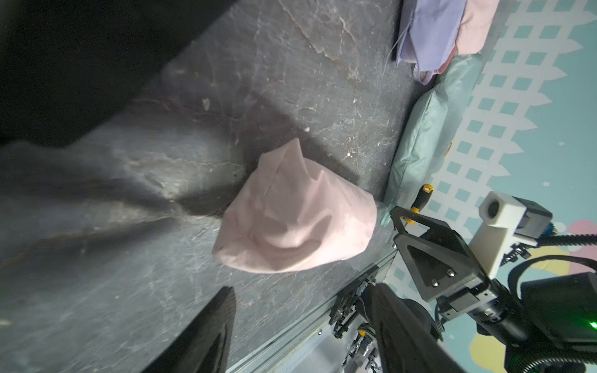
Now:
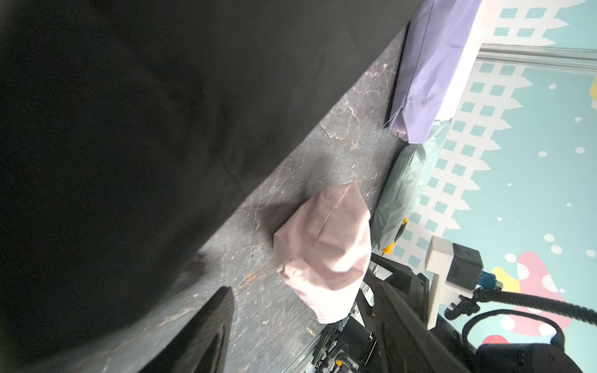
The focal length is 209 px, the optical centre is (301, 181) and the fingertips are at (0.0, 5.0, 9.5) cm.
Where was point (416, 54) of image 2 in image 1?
out of view
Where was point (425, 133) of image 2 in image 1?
[438, 56]
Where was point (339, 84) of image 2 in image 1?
out of view
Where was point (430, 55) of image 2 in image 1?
out of view
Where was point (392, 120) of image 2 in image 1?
[399, 45]
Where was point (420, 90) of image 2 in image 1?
[430, 1]
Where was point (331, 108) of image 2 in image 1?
[313, 11]
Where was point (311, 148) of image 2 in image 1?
[293, 60]
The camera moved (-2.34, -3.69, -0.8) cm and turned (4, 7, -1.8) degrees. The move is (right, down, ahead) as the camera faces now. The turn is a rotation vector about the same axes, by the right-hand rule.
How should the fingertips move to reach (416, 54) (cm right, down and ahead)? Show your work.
In image 1: out of view, so can't triangulate
Depth ≈ 16.6 cm
Right of the camera ≈ 9.1 cm
Down from the camera ≈ -9.4 cm
From the fingertips = (right, down, depth) - fingertips = (9.1, -9.4, 16.6) - (0.0, 5.0, 9.5) = (9.1, -14.4, 7.1) cm
If I closed now, would that point be between the fingertips? no
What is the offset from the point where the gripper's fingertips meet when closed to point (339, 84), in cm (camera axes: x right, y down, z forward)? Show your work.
In image 1: out of view, so can't triangulate
Depth ≈ 12.5 cm
Right of the camera ≈ 2.3 cm
Down from the camera ≈ -5.4 cm
From the fingertips = (right, down, depth) - fingertips = (2.3, -5.4, 12.5) - (0.0, 5.0, 9.5) = (2.3, -10.4, 3.0) cm
If I closed now, would that point be between the fingertips? no
